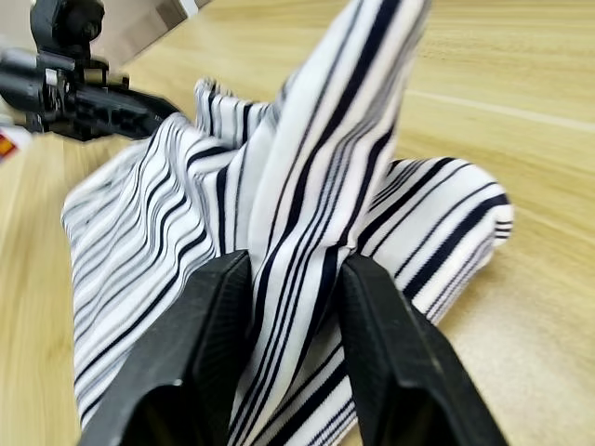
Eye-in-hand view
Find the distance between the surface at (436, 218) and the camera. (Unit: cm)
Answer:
That's 10 centimetres.
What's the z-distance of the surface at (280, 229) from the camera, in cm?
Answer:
Looks like 9 centimetres.
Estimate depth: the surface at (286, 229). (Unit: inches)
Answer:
Maybe 3 inches.
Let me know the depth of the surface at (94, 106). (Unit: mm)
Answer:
Estimated at 202 millimetres.
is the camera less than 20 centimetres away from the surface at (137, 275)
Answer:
yep
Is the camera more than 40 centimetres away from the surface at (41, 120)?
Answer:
nope
